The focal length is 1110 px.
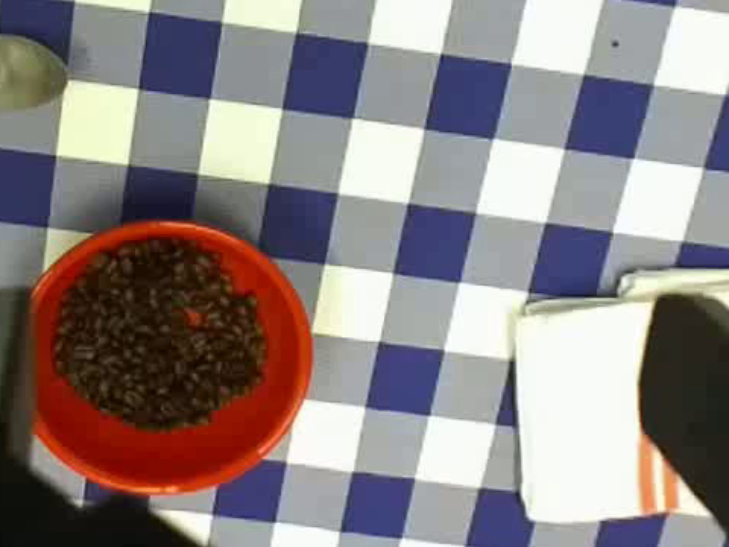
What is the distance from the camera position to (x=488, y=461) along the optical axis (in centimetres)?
72.8

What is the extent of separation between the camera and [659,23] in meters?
0.657

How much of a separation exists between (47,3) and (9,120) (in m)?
0.068

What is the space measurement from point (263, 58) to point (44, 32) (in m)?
0.121

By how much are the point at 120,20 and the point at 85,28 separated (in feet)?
0.064

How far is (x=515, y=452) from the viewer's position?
0.730m

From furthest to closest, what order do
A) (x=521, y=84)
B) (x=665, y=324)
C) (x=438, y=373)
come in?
(x=438, y=373) → (x=521, y=84) → (x=665, y=324)

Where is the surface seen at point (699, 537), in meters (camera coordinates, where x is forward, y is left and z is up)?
(0.779, -0.205, -0.165)

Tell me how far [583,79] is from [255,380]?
25.0 centimetres

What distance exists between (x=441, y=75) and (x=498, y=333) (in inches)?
6.36

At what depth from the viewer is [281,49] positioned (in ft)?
2.010

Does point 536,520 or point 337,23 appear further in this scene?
point 536,520

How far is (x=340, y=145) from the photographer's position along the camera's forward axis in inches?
25.09

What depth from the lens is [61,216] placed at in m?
0.614

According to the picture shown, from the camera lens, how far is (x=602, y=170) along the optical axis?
67.6 cm

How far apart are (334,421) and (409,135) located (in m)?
0.181

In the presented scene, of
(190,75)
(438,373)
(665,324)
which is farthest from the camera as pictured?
(438,373)

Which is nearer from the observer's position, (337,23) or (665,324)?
(665,324)

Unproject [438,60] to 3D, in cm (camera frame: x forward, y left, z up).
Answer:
(63.5, -3.9, 11.9)

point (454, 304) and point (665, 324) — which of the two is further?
point (454, 304)

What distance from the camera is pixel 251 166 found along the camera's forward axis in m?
0.630

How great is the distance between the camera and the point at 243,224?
0.640 metres

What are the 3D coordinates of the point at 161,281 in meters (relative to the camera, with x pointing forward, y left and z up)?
(0.627, 0.114, -0.005)
